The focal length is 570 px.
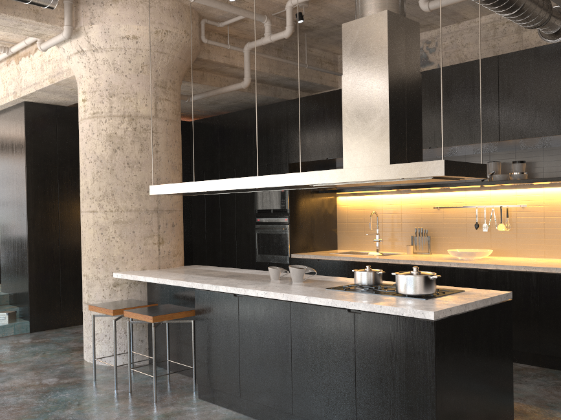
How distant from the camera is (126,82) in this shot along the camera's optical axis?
574 cm

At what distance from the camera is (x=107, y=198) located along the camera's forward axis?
574cm

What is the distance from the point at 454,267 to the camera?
6.02 metres

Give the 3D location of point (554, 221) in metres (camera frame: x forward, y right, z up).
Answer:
(6.27, 2.99, -0.13)

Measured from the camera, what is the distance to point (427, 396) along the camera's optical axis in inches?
124

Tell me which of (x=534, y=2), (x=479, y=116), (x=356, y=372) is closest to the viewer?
(x=356, y=372)

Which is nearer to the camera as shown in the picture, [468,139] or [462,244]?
[468,139]

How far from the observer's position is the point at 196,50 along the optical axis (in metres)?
6.23

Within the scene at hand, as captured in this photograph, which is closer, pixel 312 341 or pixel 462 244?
pixel 312 341

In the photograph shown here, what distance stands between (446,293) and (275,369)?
1277mm

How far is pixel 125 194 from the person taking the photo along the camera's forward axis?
5729 millimetres

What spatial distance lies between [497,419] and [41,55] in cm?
606

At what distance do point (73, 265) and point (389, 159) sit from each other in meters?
5.61

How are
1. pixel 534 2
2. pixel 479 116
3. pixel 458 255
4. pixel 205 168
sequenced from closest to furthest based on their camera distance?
pixel 534 2 → pixel 479 116 → pixel 458 255 → pixel 205 168

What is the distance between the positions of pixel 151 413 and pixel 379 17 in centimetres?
327

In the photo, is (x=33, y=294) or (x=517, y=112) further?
(x=33, y=294)

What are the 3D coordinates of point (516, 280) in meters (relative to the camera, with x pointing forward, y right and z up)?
(5.56, 2.28, -0.68)

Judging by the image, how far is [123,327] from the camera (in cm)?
572

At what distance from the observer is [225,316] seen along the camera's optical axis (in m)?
4.37

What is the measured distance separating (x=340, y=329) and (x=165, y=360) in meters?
2.15

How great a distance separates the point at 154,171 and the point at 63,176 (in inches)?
101

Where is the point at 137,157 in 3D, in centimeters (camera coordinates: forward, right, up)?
(577, -144, 52)

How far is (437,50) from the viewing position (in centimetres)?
728
